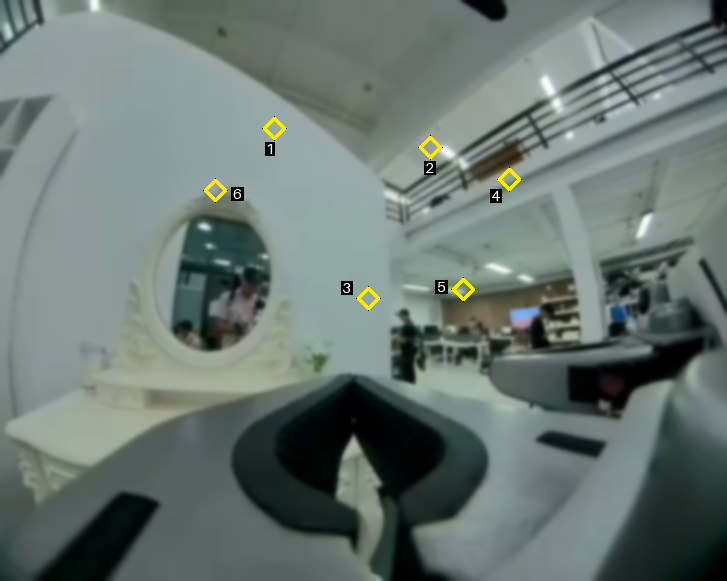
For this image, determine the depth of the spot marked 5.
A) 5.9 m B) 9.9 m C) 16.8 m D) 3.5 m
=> A
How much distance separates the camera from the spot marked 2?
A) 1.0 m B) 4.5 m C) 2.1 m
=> B
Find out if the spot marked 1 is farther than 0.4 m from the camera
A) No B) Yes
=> B
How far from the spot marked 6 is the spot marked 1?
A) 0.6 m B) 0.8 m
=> A
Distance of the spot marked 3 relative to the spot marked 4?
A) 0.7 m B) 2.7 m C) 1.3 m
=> B
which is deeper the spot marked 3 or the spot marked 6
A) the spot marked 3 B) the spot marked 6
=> A
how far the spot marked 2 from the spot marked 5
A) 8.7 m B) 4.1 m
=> B
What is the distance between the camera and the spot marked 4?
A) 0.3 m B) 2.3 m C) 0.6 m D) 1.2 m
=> B
